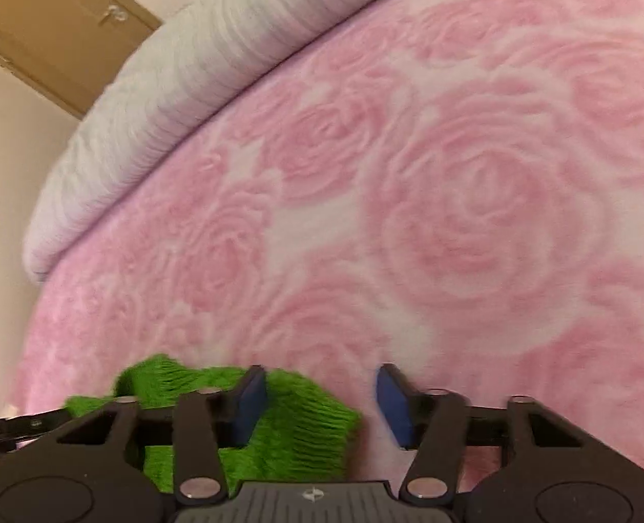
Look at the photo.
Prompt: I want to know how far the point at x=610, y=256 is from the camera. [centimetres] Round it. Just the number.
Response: 10

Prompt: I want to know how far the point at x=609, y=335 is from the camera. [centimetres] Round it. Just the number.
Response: 9

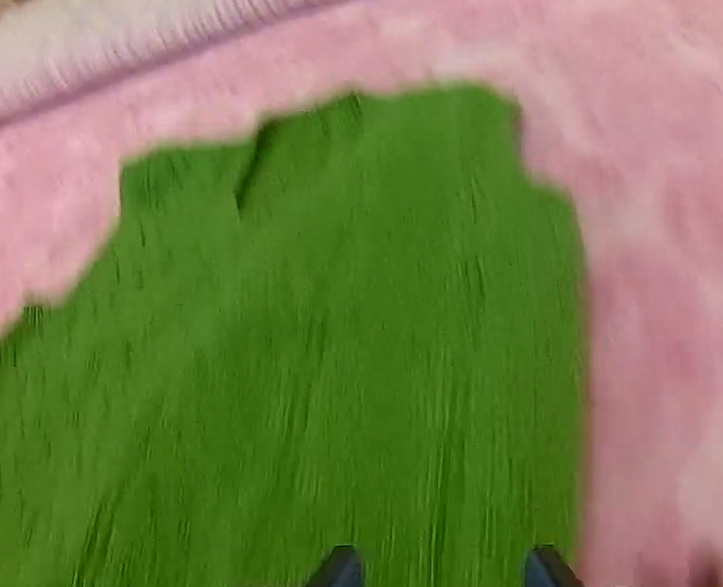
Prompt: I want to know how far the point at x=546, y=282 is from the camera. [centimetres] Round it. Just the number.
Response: 29

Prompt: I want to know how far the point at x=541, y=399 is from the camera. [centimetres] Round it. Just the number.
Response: 24

